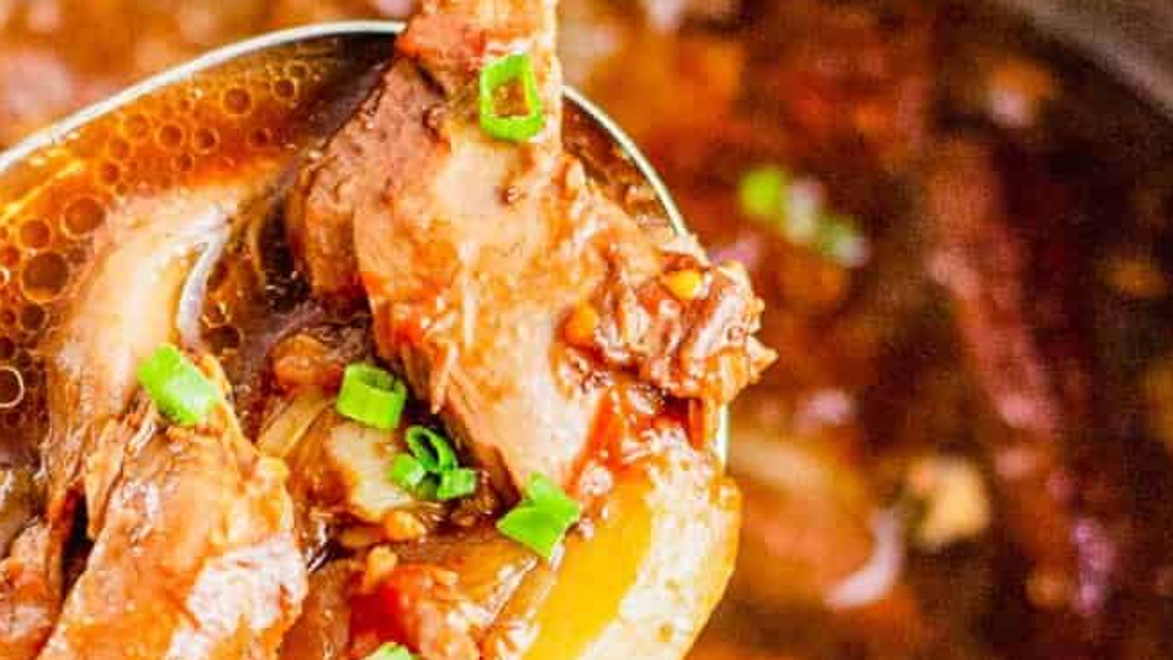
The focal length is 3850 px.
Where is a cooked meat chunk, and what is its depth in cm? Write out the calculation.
Location: (512, 236)
Edges: (409, 24), (596, 434)
Size in pixels = sqrt((596 - 409)^2 + (434 - 24)^2) = 451 px
Physical size: about 4.3 cm
Distance from the camera = focal length * physical size / size in pixels = 3850 * 4.3 / 451 = 36.7 cm
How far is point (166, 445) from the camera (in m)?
0.360
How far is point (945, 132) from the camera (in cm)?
45.6
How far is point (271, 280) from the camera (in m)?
0.392
